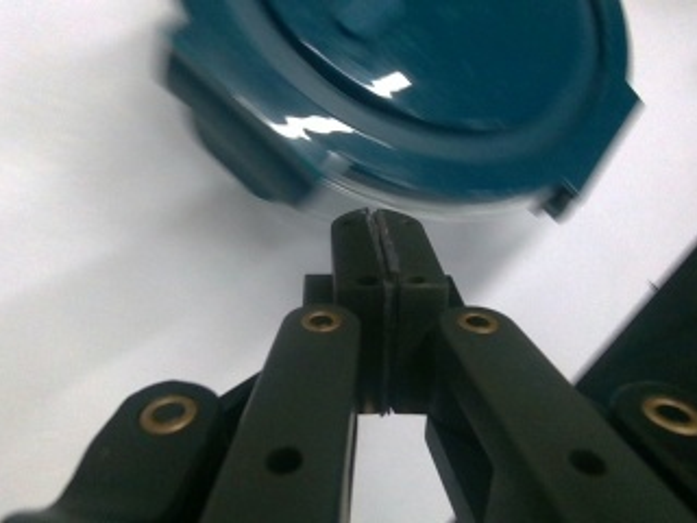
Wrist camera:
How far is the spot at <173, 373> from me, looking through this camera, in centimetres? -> around 14.5 centimetres
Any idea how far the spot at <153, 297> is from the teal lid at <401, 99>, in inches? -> around 3.8 inches
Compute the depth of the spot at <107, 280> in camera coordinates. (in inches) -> around 5.8 inches
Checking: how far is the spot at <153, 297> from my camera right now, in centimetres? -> around 14.9 centimetres
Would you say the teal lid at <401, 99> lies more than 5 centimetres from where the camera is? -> yes
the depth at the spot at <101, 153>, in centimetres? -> around 15.7 centimetres
